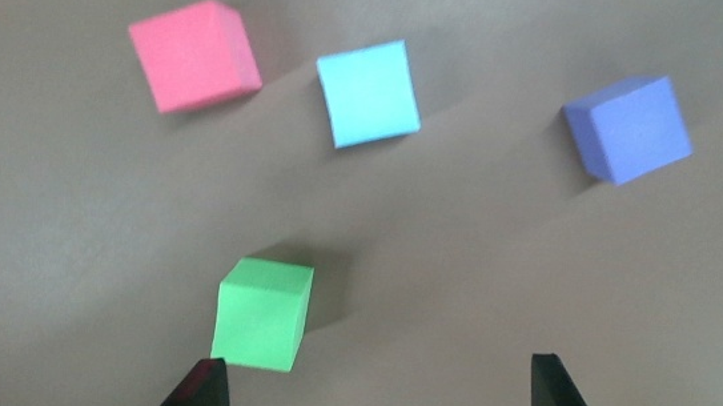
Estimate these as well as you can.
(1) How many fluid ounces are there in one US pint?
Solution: 16 US fluid ounces
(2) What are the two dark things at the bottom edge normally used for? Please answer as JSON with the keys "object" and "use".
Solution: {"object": "gripper fingers", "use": "grasping and holding objects"}
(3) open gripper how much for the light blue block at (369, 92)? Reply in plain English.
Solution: Side to side, the width of the light blue block at (369, 92) is about 6.0 cm.
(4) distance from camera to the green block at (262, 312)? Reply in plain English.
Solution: In this image, the depth of the green block at (262, 312) is roughly 37.4 cm.
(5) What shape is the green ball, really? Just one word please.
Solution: Cube
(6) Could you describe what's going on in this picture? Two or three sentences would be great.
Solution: Several plain, brightly coloured cubes are scattered across a smooth grey-brown surface, casting soft shadows. Two dark gripper tips poke in from the bottom edge, and nothing is being held between them.
